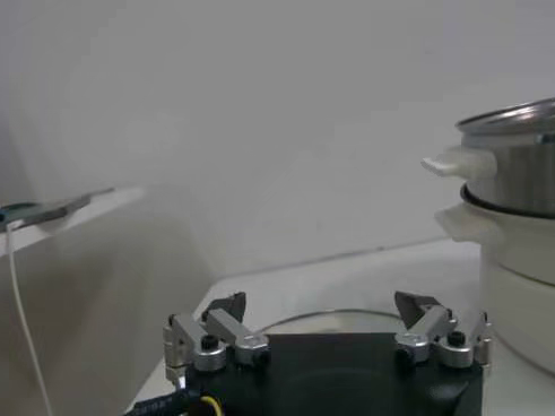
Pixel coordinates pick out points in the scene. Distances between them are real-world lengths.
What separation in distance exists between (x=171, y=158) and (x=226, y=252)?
0.683 feet

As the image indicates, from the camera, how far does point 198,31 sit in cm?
66.1

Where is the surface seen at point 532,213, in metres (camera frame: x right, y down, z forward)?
(0.195, 0.004, 0.271)

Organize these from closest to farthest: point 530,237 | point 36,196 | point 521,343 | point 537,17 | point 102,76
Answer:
point 530,237 → point 521,343 → point 537,17 → point 102,76 → point 36,196

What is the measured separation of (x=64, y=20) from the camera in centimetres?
69.5

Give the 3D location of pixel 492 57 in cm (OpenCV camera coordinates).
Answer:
(35.4, -24.8, 59.3)

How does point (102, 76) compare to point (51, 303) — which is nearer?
point (102, 76)

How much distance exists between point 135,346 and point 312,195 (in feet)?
1.684

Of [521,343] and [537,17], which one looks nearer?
[521,343]

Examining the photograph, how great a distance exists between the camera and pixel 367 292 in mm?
540

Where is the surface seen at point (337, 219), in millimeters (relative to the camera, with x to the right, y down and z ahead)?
(113, 22, 695)

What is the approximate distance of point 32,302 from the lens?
0.835 m

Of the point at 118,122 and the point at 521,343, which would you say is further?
the point at 118,122

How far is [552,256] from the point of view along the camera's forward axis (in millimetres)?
265

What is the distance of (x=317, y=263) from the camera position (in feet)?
2.293

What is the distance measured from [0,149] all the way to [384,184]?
755 mm

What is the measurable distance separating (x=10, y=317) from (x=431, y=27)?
3.402ft

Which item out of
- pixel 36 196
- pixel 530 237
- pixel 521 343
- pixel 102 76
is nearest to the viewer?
pixel 530 237

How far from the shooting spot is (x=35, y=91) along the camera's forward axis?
0.732 meters

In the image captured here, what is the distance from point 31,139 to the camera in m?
0.755

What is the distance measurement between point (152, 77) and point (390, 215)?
1.648 ft

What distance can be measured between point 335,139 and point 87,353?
711 millimetres

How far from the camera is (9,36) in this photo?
2.356 feet
